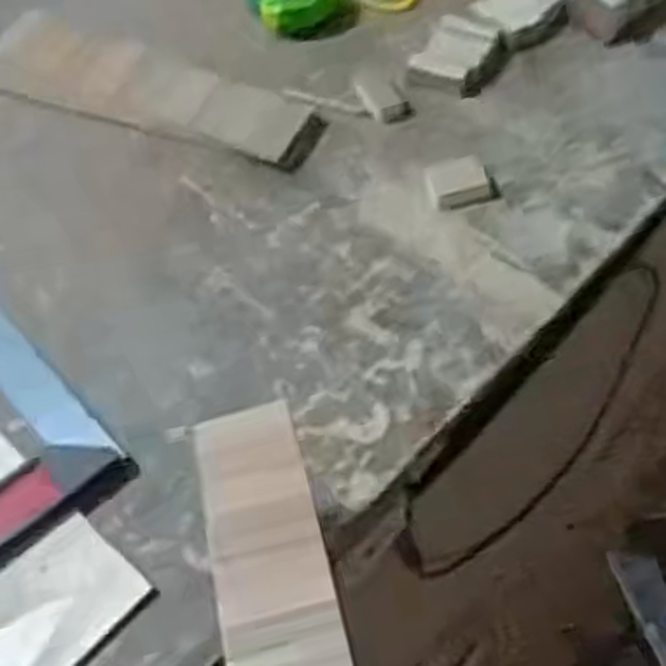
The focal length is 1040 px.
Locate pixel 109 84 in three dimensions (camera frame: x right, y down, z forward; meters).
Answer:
(-0.196, -0.217, 0.897)

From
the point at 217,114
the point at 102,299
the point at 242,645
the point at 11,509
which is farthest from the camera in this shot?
the point at 217,114

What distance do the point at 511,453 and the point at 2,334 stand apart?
3.064ft

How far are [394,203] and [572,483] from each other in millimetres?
900

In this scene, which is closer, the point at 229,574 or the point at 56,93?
the point at 229,574

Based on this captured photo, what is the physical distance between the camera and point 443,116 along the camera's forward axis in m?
0.883

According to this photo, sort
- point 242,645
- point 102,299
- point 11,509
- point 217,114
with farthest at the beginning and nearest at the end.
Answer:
point 217,114, point 102,299, point 11,509, point 242,645

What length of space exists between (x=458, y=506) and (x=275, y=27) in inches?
33.02

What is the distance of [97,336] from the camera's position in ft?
2.528

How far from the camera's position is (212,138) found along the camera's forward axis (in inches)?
34.06

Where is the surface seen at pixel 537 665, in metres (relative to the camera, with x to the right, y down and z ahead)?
(0.293, 0.477, 1.527)

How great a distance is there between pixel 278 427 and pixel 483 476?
3.209 feet

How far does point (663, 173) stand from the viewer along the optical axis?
846mm

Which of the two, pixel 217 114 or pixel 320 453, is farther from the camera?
pixel 217 114

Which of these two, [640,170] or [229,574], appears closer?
[229,574]

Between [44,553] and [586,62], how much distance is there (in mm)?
614

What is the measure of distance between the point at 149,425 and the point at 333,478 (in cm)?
13.8

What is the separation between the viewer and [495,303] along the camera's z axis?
785 millimetres

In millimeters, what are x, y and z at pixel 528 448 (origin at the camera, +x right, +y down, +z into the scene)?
(283, 166, 1525)

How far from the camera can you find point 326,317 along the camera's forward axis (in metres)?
0.783

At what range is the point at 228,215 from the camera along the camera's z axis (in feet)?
2.763

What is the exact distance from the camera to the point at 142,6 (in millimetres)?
1048

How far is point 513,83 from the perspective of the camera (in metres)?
0.910
